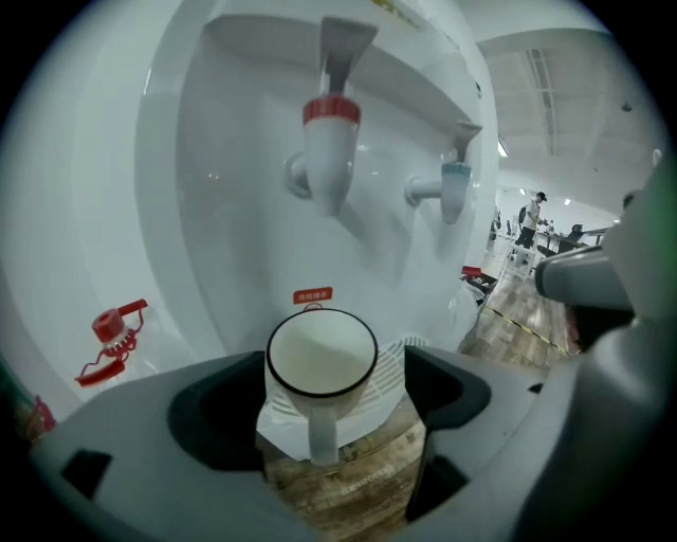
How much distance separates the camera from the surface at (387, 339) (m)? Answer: 0.20
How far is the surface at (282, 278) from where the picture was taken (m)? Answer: 0.11
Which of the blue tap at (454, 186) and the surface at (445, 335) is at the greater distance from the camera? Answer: surface at (445, 335)
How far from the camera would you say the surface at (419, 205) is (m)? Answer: 0.14
